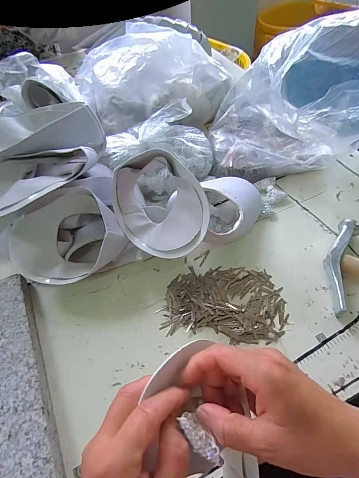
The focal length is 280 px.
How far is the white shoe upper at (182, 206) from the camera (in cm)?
39.0
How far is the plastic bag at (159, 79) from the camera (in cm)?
57.0
